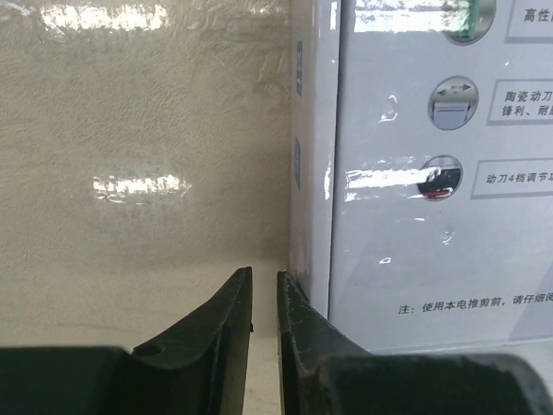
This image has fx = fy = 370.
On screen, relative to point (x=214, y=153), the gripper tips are lower.
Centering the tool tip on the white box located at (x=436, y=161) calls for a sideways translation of 49 mm right.
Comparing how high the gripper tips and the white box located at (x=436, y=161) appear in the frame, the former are lower.
